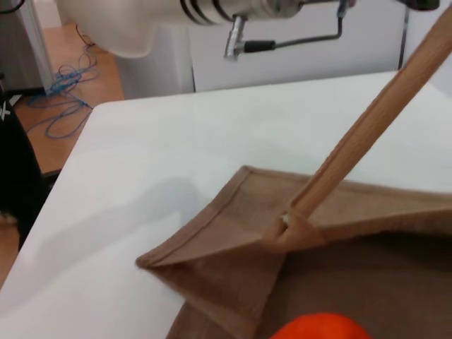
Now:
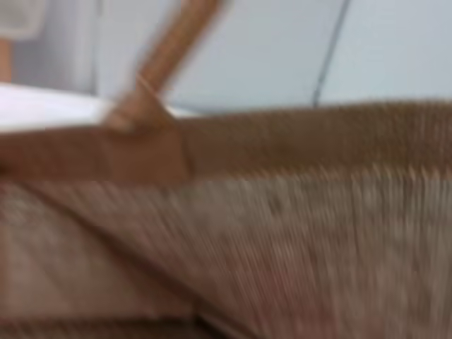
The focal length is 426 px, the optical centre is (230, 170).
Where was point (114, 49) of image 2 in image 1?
[202, 49]
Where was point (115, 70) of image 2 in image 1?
[207, 67]
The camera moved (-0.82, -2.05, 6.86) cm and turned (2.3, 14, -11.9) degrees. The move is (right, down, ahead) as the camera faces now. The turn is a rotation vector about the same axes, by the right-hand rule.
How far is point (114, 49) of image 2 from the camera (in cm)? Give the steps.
Same point in image 1: (202, 49)
Lens distortion: small
Without the rotation = (202, 49) rotated by (-2.3, -14, 11.9) degrees = (120, 49)
Parallax in x = 120 - 114 = 6 px, too small to triangulate
Depth by eye: about 65.3 cm
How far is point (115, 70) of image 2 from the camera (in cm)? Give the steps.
Same point in image 1: (207, 67)
Lens distortion: small
Without the rotation = (207, 67) rotated by (-2.3, -14, 11.9) degrees = (122, 68)
Parallax in x = 122 - 115 = 7 px, too small to triangulate
Depth by eye: about 66.8 cm
